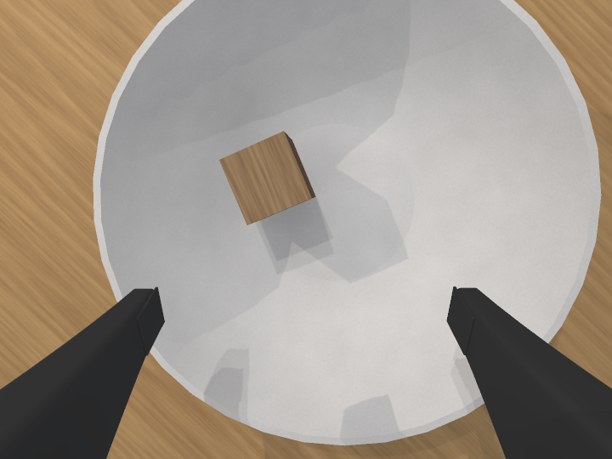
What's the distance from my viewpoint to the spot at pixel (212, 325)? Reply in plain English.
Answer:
Maybe 0.18 m.
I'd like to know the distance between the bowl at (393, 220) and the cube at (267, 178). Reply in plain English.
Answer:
Approximately 0.07 m.
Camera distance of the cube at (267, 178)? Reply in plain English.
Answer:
Looks like 0.16 m.
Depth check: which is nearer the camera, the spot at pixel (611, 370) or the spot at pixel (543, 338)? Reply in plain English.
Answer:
the spot at pixel (543, 338)
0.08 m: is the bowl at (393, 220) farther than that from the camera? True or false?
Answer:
true
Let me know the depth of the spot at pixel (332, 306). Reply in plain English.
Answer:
Estimated at 0.19 m.
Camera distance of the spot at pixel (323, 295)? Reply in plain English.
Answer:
Roughly 0.19 m from the viewpoint.
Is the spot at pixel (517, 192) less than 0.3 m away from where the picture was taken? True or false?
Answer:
true
